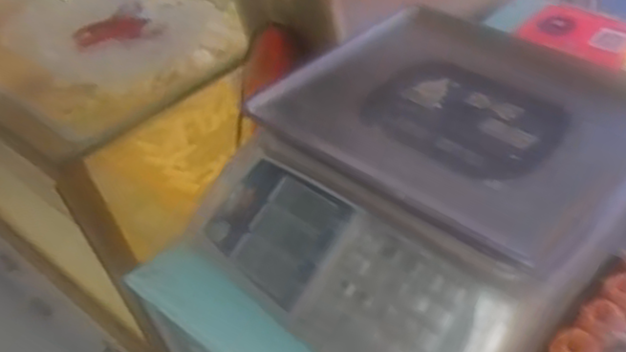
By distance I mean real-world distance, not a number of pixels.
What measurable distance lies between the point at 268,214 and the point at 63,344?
3.966 ft

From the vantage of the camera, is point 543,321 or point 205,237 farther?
point 205,237

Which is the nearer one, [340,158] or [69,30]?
[340,158]

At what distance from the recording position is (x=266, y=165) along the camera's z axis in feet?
2.024

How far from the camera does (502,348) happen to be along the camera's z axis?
0.466m

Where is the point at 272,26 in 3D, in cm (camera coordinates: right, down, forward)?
(-4.2, -16.8, 81.9)

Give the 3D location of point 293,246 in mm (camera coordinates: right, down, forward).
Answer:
(-14, 58, 589)

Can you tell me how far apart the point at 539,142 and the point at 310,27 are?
13.30 inches

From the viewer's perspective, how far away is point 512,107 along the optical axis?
591mm

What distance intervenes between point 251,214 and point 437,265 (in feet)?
0.594

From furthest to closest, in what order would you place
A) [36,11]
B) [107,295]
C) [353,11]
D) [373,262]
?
[107,295], [36,11], [353,11], [373,262]

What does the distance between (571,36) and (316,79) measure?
1.158 feet

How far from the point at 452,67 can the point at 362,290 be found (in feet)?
0.807

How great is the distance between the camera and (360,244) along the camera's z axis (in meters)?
0.542

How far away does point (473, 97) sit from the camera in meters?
0.607

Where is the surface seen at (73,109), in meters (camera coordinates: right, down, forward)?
(-0.361, -0.101, 1.176)

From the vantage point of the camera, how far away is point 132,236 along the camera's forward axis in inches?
36.05

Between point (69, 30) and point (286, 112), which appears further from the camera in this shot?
point (69, 30)

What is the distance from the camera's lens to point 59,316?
1648 millimetres

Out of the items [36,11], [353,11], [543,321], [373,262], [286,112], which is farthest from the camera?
[36,11]

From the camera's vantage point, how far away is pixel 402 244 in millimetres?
527

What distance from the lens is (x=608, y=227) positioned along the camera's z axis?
1.607 feet

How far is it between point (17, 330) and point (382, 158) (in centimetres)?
133.4
